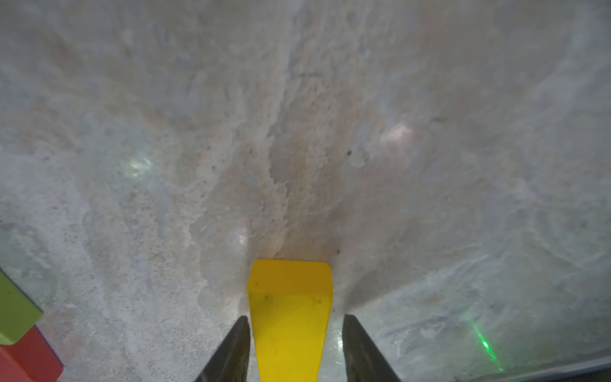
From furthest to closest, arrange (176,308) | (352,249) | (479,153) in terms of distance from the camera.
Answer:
(176,308) > (352,249) > (479,153)

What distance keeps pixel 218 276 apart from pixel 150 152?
0.173 feet

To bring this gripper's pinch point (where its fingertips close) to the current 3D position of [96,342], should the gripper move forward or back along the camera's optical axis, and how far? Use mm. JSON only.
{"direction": "forward", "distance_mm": 31}

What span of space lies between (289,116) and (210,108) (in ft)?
0.069

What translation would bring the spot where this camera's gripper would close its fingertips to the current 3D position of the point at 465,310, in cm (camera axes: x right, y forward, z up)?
(7.5, 0.1, 0.4)

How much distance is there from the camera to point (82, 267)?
9.2 centimetres

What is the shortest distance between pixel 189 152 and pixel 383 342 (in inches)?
4.91

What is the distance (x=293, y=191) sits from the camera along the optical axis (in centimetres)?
6.9

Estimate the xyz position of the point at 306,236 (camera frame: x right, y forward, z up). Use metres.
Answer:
(0.003, 0.078, -0.013)

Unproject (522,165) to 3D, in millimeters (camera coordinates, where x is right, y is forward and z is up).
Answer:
(65, 62, 9)

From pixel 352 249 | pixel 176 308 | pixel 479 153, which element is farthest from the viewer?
pixel 176 308

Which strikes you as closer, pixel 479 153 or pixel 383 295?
pixel 479 153

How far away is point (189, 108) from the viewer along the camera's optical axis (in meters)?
0.057

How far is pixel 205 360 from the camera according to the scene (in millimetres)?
133

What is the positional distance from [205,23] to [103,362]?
196 mm

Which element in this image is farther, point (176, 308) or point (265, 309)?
point (176, 308)

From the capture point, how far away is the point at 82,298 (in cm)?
10.4

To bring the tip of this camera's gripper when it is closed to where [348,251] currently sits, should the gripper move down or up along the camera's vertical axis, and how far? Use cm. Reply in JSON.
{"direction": "up", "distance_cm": 3.2}

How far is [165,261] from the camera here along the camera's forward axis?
8.8 cm

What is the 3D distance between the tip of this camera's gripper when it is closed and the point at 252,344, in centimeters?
4.5

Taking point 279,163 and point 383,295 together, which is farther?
point 383,295

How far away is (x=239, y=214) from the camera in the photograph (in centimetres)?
7.5

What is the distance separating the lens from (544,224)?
2.81 inches

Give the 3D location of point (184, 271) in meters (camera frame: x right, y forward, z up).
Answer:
(-0.048, 0.091, -0.028)

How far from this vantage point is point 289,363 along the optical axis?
9.6 cm

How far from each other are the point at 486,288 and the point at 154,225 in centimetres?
13.4

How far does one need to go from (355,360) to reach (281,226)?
0.051 meters
